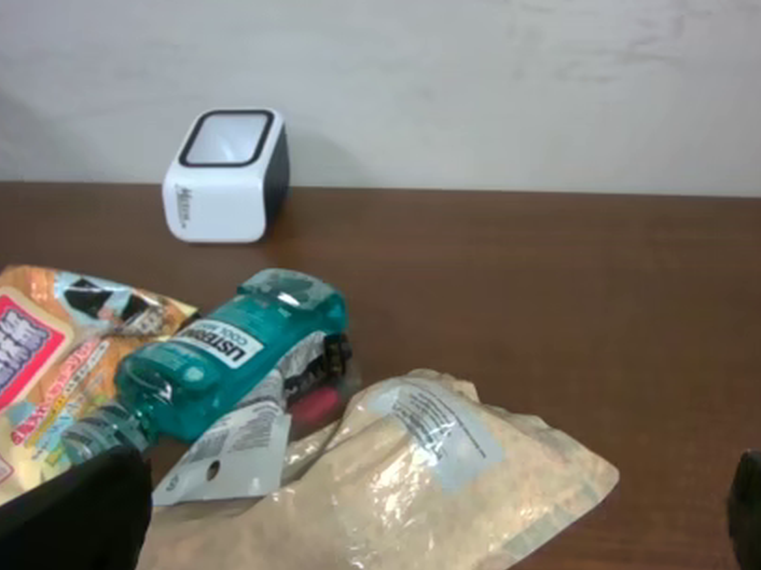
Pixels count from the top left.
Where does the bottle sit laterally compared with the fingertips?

left by 13.5 centimeters

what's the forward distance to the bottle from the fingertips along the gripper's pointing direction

19.6 centimeters

